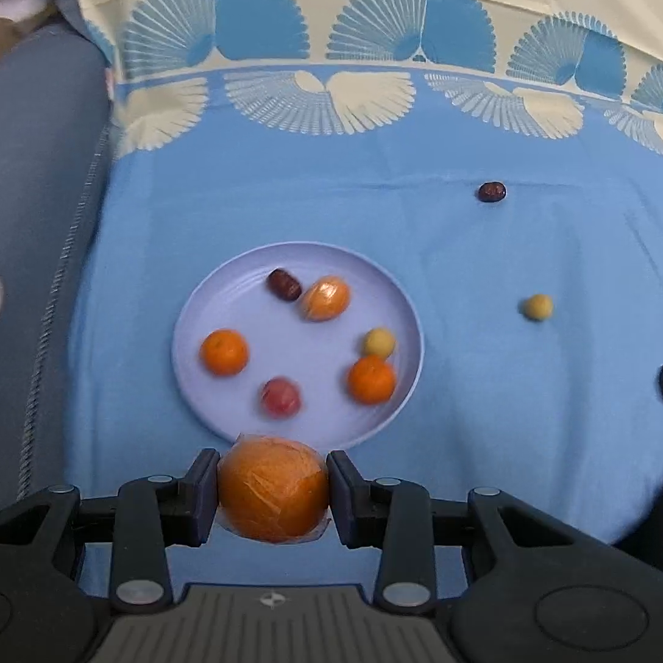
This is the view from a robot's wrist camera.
To get the orange fruit at pixel (x=223, y=348) to the horizontal middle of the wrist-camera image, which way does it need to be moved sideways?
Right

On the screen, to get to the red fruit at pixel (x=281, y=398), which vertical direction does the dark brown date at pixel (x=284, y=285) need to take?
Down

Is the width of the orange fruit at pixel (x=223, y=348) too great for fingers that open to 3 inches?
No

The red fruit at pixel (x=281, y=398) is the goal: which vertical direction on screen gets the blue cloth at pixel (x=653, y=252) there?
Down

